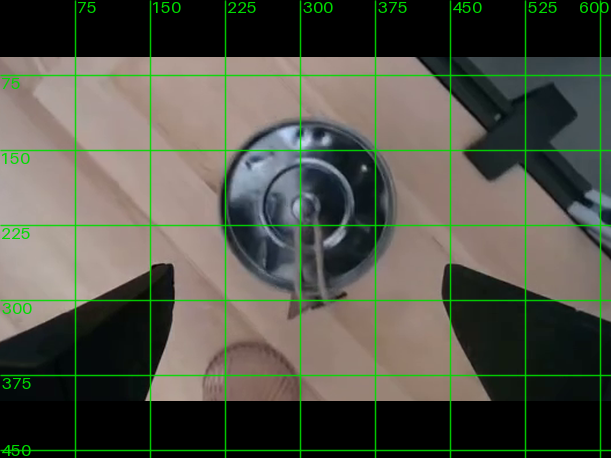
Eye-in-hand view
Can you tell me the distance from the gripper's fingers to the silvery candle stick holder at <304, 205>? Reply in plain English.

The silvery candle stick holder at <304, 205> is located 6.0cm from the end effector's fingertips.

